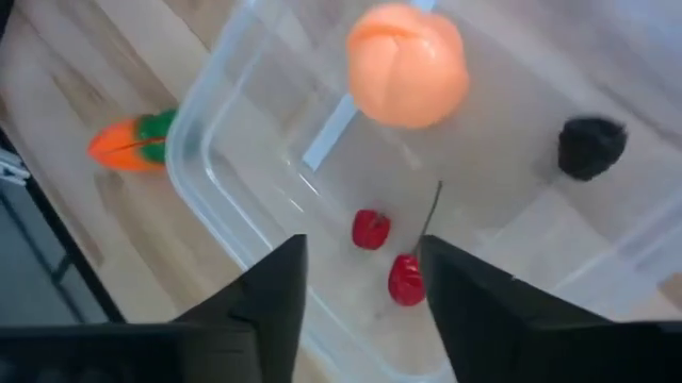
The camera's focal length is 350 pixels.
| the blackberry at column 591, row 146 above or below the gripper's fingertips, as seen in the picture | Above. |
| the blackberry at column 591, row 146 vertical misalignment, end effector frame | 2.4 cm up. |
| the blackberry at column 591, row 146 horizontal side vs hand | Right. |
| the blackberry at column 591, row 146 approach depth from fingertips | 4.0 cm. |
